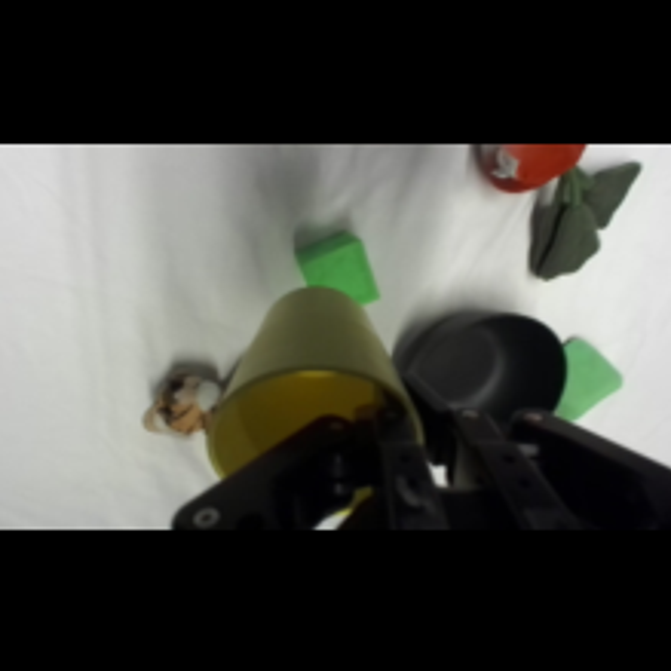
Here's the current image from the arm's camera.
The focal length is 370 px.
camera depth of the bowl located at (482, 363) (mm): 432
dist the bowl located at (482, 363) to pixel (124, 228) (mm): 390
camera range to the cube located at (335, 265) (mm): 312
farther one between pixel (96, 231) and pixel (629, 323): pixel (629, 323)
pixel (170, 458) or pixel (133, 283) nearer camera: pixel (133, 283)
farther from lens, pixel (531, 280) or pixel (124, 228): pixel (531, 280)
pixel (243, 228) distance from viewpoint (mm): 335
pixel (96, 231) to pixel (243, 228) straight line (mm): 121
